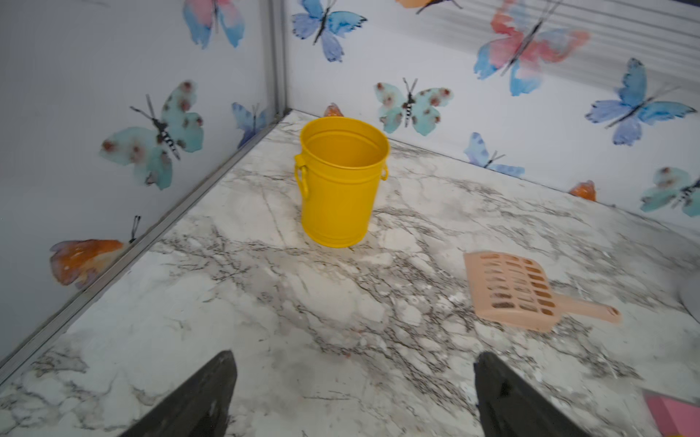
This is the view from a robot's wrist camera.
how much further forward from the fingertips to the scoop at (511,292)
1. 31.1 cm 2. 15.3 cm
2. 15.3 cm
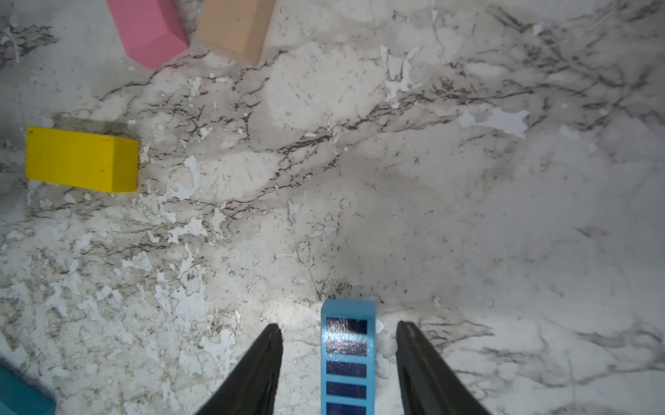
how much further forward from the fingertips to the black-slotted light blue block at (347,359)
0.9 cm
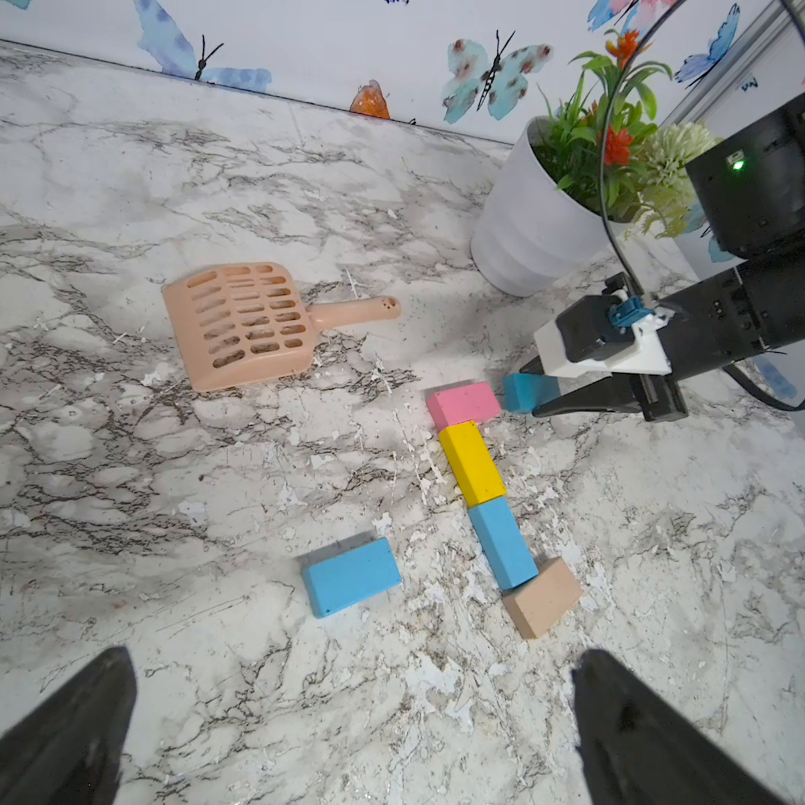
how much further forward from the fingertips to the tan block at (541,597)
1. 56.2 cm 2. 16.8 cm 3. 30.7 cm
2. 16.8 cm
